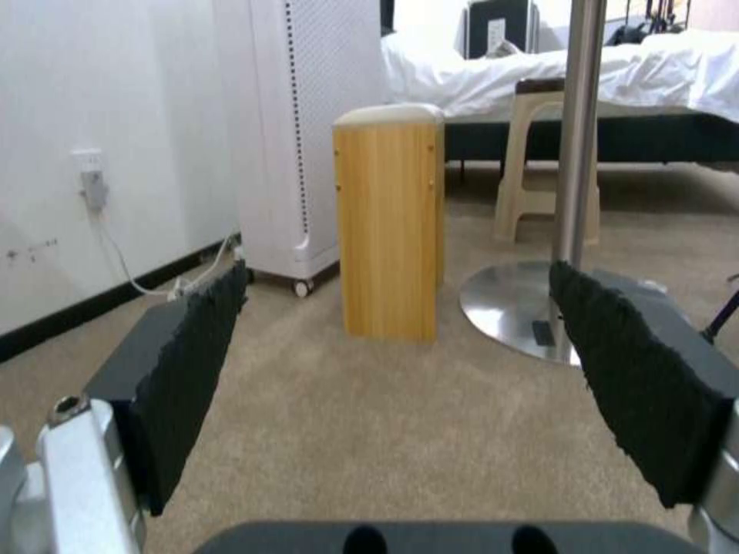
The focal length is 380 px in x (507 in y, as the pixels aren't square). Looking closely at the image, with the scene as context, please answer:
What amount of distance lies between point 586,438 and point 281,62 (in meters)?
0.942

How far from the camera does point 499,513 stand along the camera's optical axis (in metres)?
0.524

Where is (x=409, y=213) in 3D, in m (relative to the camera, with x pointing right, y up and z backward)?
(0.091, 0.108, -0.837)

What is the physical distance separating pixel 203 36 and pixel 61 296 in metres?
0.849

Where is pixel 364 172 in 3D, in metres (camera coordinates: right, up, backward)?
(-0.011, 0.179, -0.844)

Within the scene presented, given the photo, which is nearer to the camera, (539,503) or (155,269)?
(539,503)

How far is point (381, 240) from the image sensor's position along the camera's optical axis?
871mm

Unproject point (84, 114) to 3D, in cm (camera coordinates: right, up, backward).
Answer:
(-84.5, 36.2, -109.5)

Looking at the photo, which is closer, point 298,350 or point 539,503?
point 539,503

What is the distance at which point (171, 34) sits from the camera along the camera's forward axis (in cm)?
130.6

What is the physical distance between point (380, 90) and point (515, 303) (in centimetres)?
79.0

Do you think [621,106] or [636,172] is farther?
[636,172]

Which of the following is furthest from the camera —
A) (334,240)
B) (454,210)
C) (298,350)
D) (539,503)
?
(454,210)

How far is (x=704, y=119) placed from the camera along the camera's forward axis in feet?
5.058

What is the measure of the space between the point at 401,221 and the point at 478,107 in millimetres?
1246

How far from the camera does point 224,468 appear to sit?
0.626 meters

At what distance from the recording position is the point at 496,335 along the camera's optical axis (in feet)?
2.890

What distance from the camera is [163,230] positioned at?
1.349 metres

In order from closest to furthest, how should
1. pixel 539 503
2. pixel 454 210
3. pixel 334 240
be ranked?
pixel 539 503 → pixel 334 240 → pixel 454 210

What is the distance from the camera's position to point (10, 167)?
0.965m

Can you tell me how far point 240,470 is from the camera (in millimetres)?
621

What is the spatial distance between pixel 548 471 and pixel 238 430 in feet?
1.766

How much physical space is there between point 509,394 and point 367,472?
0.314 m
